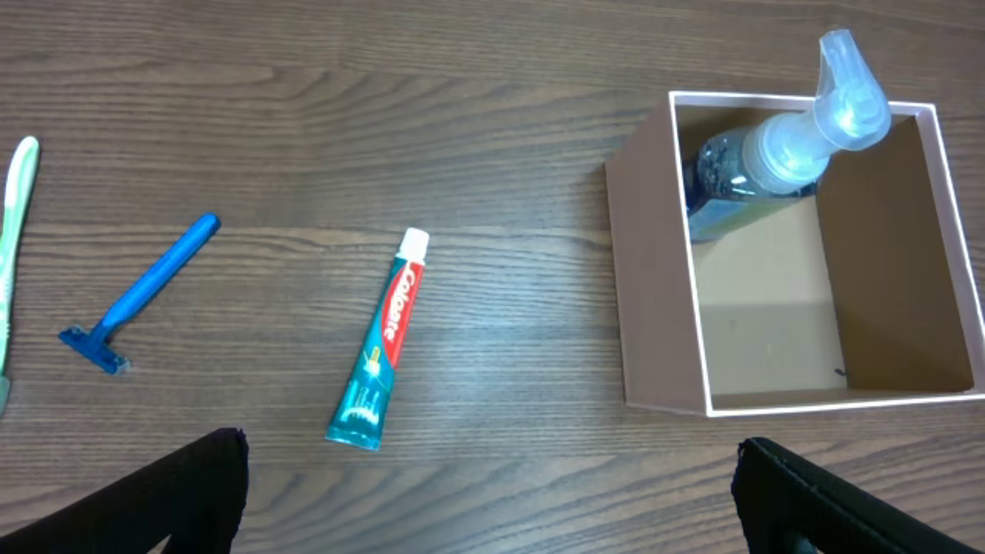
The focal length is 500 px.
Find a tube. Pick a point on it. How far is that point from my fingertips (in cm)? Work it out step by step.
Where the fingertips would meet: pixel (489, 455), depth ≈ 9.5 cm
Tube: pixel (357, 422), depth ≈ 31.5 cm
Forward = object depth − fingertip depth = 31.5 − 9.5 = 22.0 cm
Right of the fingertips ≈ -8.5 cm
Down from the fingertips ≈ 5.7 cm
Distance = √(forward² + right² + down²) = √(22.0² + (-8.5)² + 5.7²) = 24.3 cm
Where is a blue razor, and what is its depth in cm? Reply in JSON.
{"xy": [90, 345], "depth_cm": 29.9}
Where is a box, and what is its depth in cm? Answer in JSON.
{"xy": [811, 314], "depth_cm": 39.2}
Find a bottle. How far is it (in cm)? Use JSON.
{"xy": [754, 170], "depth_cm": 27.4}
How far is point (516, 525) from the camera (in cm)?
32.8
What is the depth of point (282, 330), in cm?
33.0
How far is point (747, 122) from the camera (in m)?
0.33
